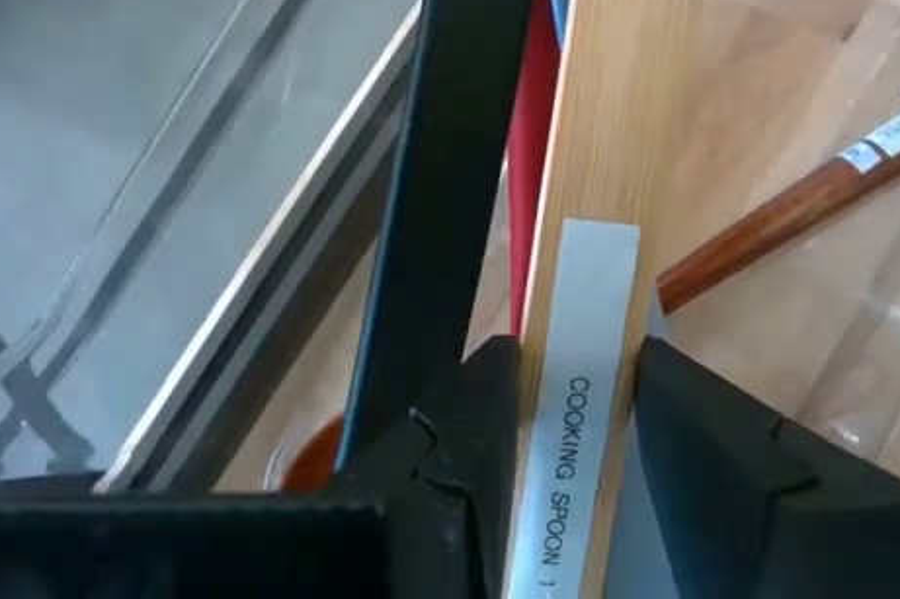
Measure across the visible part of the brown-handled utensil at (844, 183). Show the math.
Real span ≈ 1.2 cm
Edge pixels: (830, 160), (855, 202)
Apparent span = √((855 − 830)² + (202 − 160)²) = 49 px
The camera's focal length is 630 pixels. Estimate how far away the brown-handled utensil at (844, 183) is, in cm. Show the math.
Distance = focal length × real span ÷ apparent span = 630 × 1.2 ÷ 49 = 15.4 cm
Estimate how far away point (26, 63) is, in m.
1.861
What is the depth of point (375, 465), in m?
0.064
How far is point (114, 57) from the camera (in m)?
1.734
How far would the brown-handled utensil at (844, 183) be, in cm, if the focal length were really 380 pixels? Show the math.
Distance = focal length × real span ÷ apparent span = 380 × 1.2 ÷ 49 = 9.3 cm
